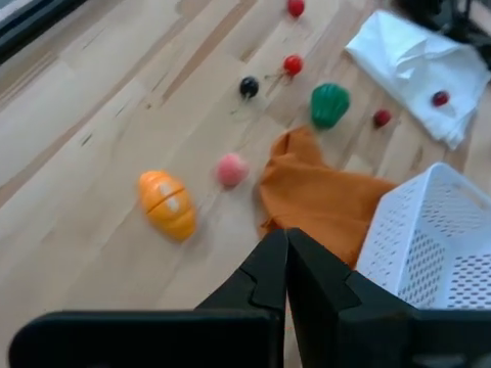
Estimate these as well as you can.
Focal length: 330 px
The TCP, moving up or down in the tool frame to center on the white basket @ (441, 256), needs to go 0.174 meters down.
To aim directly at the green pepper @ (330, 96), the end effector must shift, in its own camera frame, up.
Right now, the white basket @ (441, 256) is 0.395 meters from the gripper tips.
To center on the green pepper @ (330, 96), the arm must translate right.
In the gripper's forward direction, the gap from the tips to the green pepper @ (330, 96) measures 0.321 meters.
